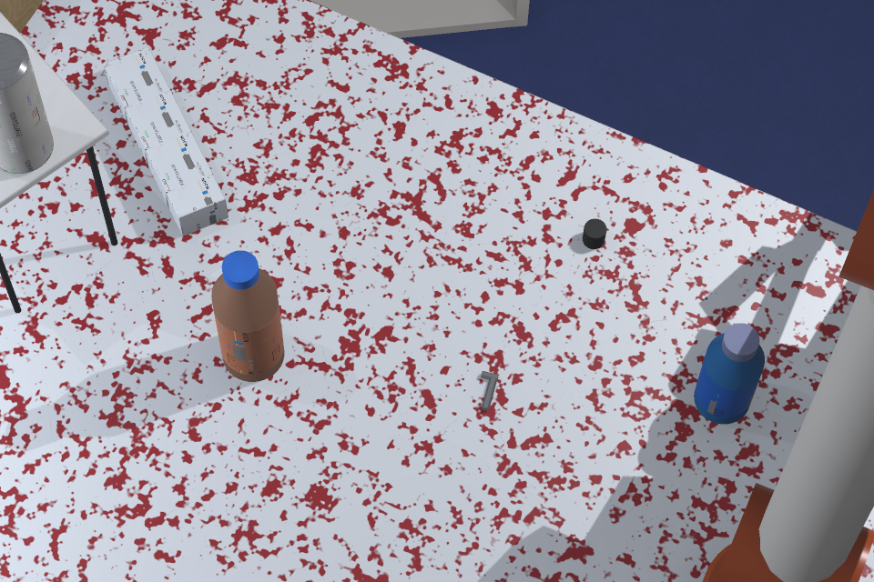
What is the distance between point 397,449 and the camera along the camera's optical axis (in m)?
1.804

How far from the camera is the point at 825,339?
73.16 inches

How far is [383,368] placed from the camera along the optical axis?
1839mm

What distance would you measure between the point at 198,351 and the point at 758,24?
1395 millimetres

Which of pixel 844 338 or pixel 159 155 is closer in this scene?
pixel 844 338

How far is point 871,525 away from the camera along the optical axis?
1.777 m

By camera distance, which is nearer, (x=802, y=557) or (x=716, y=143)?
(x=802, y=557)

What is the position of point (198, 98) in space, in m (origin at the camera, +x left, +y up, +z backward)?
(0.228, 0.184, -1.967)

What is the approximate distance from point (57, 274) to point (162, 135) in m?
0.160

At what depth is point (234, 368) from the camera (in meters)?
1.817

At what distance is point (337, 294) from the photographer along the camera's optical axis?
73.73 inches

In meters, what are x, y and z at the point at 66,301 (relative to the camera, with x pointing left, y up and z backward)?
(0.335, -0.009, -1.866)

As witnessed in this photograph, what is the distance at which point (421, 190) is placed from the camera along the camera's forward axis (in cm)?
192.4

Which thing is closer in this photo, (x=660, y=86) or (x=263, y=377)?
(x=263, y=377)

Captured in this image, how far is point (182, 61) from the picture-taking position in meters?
1.986

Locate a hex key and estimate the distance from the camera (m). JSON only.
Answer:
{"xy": [489, 389], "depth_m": 1.824}

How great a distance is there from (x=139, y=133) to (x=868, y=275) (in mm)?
882

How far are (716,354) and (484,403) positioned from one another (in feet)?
0.701

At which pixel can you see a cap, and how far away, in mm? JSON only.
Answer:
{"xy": [594, 234], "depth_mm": 1880}
